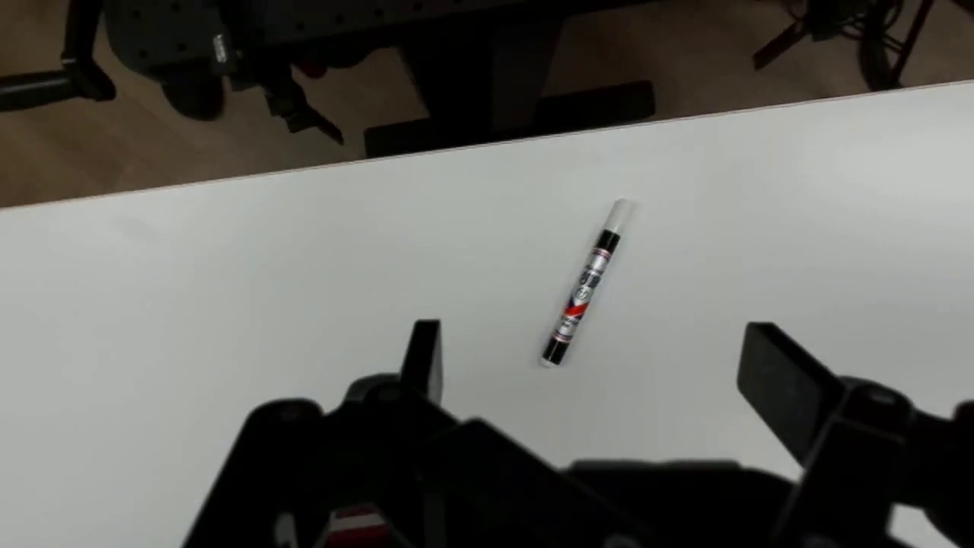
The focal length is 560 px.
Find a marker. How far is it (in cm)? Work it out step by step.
Position in the image: (610, 237)
Opposite edges: (547, 366), (628, 200)
Size in the image = √((628 − 547)² + (366 − 200)²) = 185 px
Real size ≈ 14.9 cm
Depth = focal length × real size / size in the image = 560 × 14.9 / 185 = 45.1 cm
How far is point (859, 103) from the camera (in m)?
0.453
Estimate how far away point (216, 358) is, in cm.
47.1
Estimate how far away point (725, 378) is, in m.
0.467
